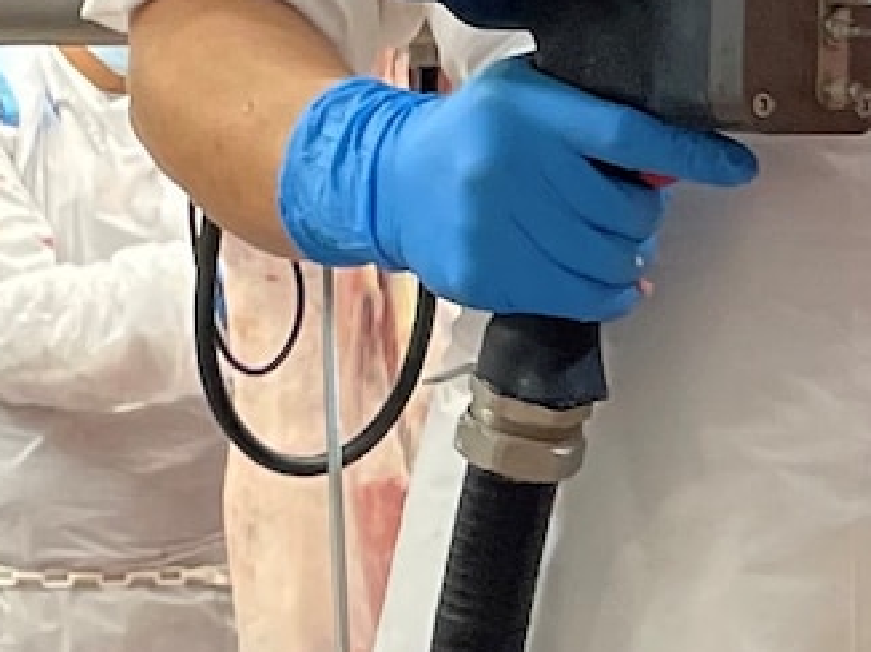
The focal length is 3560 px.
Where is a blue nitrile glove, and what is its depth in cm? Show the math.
Pixel: (492, 188)
Opposite edges: (279, 177), (754, 177)
Apparent span = 754 - 279 = 475 px
Physical span ≈ 19.6 cm
Distance = focal length * physical span / apparent span = 3560 * 19.6 / 475 = 146.9 cm
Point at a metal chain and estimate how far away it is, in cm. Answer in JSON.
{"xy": [52, 575], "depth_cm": 362.1}
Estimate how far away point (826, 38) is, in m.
1.395
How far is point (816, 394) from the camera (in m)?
1.467
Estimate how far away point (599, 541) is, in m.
1.507
